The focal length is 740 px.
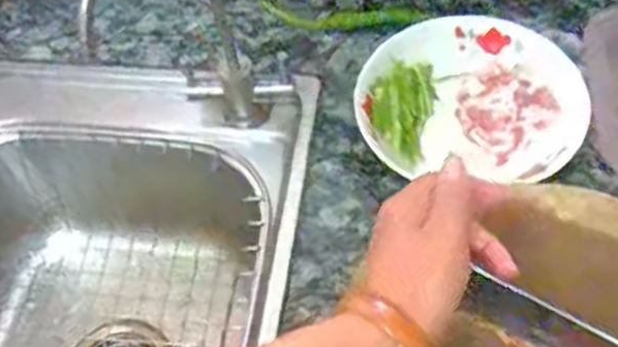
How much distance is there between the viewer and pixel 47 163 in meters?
0.721

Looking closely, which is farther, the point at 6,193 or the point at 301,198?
the point at 6,193

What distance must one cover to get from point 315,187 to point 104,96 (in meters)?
0.241

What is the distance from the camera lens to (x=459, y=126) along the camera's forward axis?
62.7 cm

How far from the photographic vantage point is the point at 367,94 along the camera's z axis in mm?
626

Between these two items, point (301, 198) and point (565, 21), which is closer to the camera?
point (301, 198)

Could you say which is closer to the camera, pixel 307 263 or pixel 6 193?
pixel 307 263

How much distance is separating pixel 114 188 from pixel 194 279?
12.4 cm

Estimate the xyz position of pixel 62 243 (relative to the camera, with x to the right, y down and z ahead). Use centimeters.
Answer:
(-24.6, 7.0, 74.9)

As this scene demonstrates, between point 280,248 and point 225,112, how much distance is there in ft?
0.488

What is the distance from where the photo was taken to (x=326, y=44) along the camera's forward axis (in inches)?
28.16

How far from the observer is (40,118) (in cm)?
71.0

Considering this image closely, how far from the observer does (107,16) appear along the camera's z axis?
0.739 meters

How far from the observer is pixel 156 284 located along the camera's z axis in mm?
766

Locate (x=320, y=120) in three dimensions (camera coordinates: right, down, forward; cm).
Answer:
(1.1, -4.7, 65.9)

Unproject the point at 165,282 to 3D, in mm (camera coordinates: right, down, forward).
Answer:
(-148, 113, 769)

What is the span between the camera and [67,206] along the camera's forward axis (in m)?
0.742

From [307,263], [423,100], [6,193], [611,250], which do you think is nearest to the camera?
[611,250]

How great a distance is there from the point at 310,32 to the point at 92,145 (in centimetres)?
23.8

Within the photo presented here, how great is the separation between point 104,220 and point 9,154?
0.110 metres

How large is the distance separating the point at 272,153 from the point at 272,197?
4.5 centimetres

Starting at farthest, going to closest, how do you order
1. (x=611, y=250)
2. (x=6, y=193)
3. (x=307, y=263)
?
(x=6, y=193) → (x=307, y=263) → (x=611, y=250)

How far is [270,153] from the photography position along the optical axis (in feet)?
2.162
